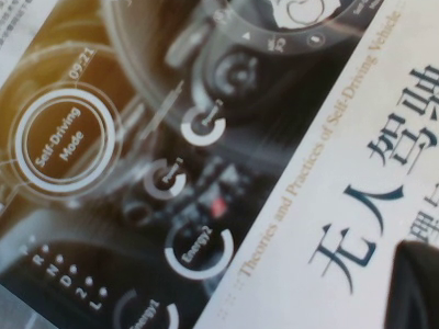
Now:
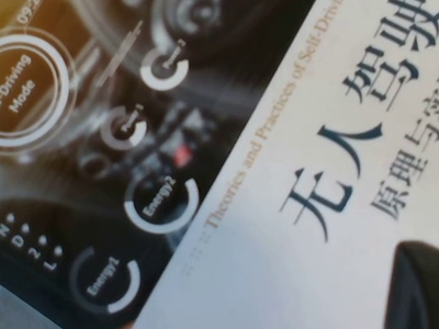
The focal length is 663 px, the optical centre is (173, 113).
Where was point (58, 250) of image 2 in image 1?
[103, 291]
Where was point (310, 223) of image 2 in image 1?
[336, 275]
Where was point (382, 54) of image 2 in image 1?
[404, 121]
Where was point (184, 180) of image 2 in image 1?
[220, 230]
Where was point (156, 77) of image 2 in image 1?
[195, 133]
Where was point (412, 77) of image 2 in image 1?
[431, 144]
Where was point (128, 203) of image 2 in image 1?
[169, 249]
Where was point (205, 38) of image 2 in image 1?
[241, 100]
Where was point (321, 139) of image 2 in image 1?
[347, 198]
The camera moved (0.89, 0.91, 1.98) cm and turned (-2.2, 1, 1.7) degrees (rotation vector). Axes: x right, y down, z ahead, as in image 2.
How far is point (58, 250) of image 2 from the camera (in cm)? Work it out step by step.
Match in image 1: (103, 291)
Lens distortion: small
Corrected for the turn = (103, 291) rotated by (2.2, -1, -1.7) degrees = (97, 266)
Parallax in x = 97 - 58 = 39 px
Pixels from centre = 97 - 173 = -76 px
Depth = (focal length * move right - pixels from centre * move ahead) / parallax = (663 * 0.89 - (-76) * 1.98) / 39 = (590.07 - (-150.48)) / 39 = 740.55 / 39 = 19.0 cm
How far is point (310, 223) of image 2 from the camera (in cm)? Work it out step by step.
Match in image 1: (336, 275)
Lens distortion: small
Corrected for the turn = (336, 275) rotated by (2.2, -1, -1.7) degrees = (327, 243)
Parallax in y = 243 - 223 = 20 px
Pixels from centre = 243 - 113 = 130 px
Depth = (focal length * move down - pixels from centre * move ahead) / parallax = (663 * 0.91 - 130 * 1.98) / 20 = (603.33 - 257.4) / 20 = 345.93 / 20 = 17.3 cm
